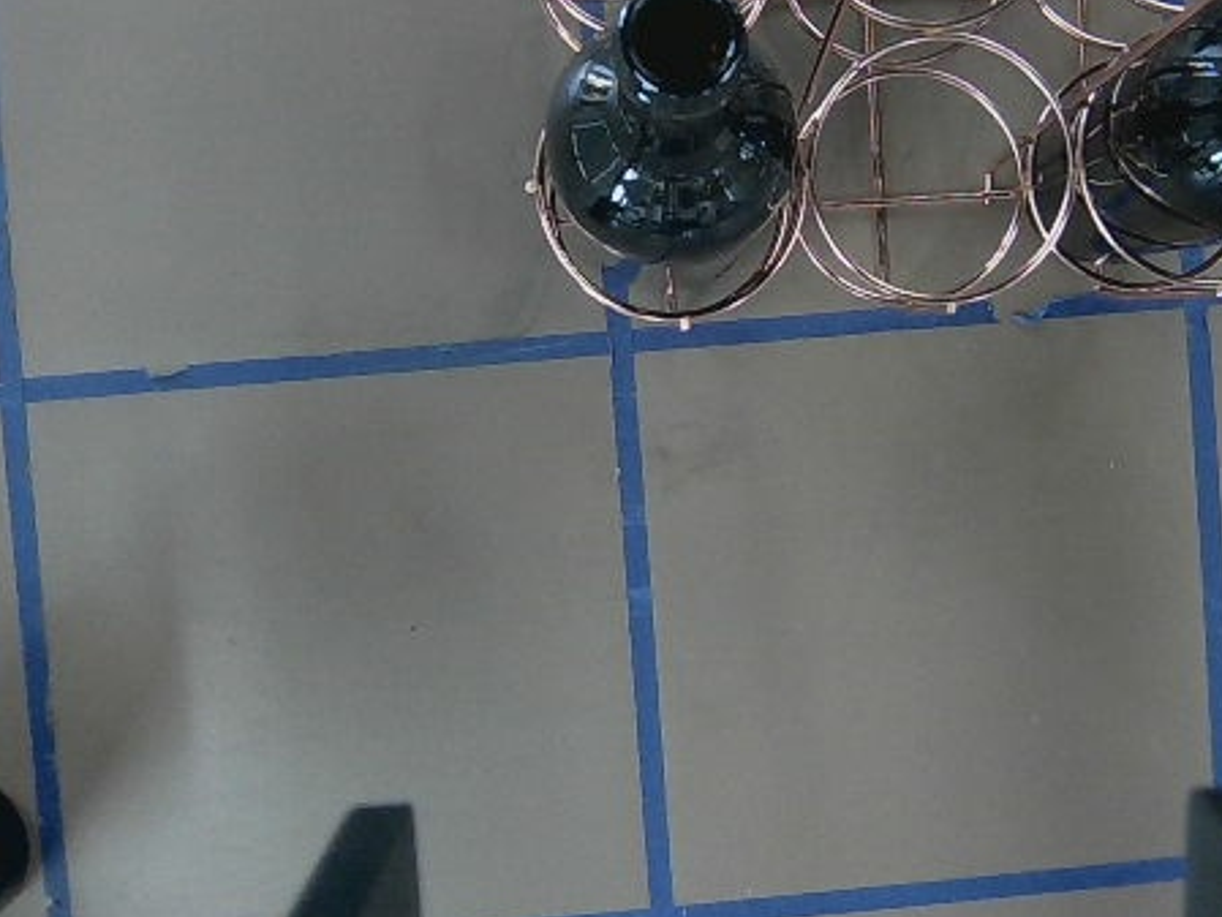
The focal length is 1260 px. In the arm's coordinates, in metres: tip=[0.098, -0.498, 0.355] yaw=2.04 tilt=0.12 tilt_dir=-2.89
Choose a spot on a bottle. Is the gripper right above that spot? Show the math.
Bottle: at (673, 126)
Going straight down, the gripper lands at: (711, 525)
Offset right in the picture ≈ -0.014 m
Offset up in the picture ≈ 0.115 m
Picture right, in the arm's axes = (cos(yaw), sin(yaw)) = (cos(2.04), sin(2.04)) = (-0.452, 0.892)
Picture up, in the arm's axes = (-sin(yaw), cos(yaw)) = (-0.892, -0.452)
Move = offset right × picture right + offset up × picture up = -0.014 × (-0.452, 0.892) + 0.115 × (-0.892, -0.452) = (-0.096, -0.064) m
Goal = tip + move = (0.098, -0.498) + (-0.096, -0.064) = (0.002, -0.562) m
Length of the move = √((-0.096)² + (-0.064)²) = 0.115 m
Lined up (within 0.02 m)? 0.115 ≥ 0.02, so no
